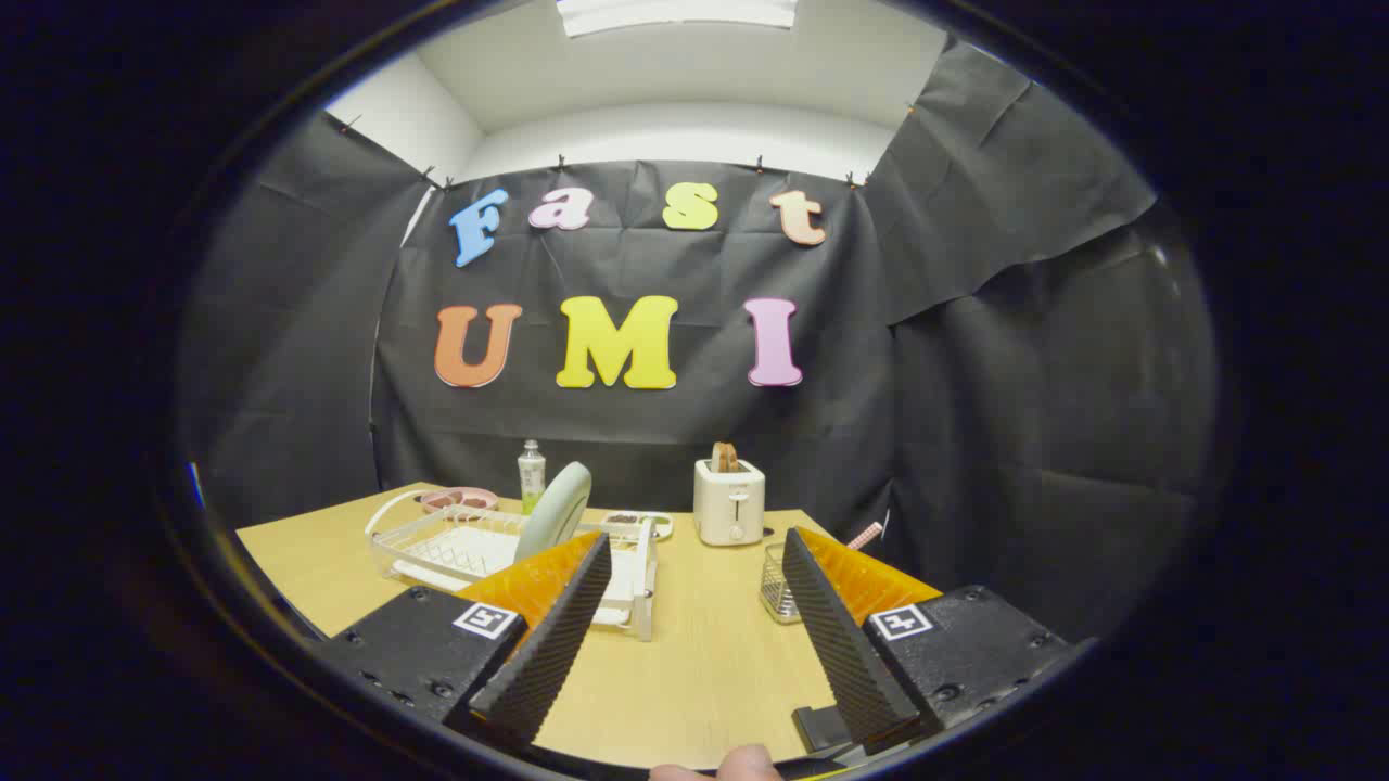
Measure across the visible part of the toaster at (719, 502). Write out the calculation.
Real size ≈ 13.4 cm
Endpoints: (693, 502), (763, 502)
Apparent size = 763 − 693 = 70 px
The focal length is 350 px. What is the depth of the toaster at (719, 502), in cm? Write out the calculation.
Distance from the camera = focal length × real size ÷ apparent size = 350 × 13.4 ÷ 70 = 67.0 cm
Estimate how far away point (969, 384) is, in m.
0.670
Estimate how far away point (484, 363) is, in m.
0.905
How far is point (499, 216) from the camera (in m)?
0.926
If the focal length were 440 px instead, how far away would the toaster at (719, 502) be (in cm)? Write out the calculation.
Distance from the camera = focal length × real size ÷ apparent size = 440 × 13.4 ÷ 70 = 84.2 cm
